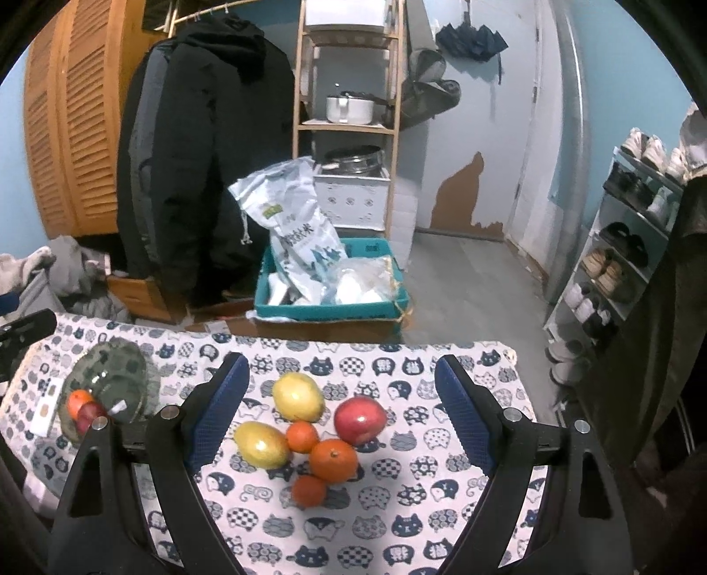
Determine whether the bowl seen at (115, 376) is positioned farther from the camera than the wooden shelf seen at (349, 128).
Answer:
No.
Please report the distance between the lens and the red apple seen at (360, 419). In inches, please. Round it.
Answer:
Maybe 13 inches.
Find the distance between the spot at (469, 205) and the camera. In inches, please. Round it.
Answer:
Around 62 inches.
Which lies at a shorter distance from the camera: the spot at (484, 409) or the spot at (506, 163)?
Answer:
I'd say the spot at (484, 409).
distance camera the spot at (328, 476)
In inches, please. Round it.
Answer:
Maybe 11 inches.
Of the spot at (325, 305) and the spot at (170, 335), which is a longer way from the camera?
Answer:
I think the spot at (325, 305).
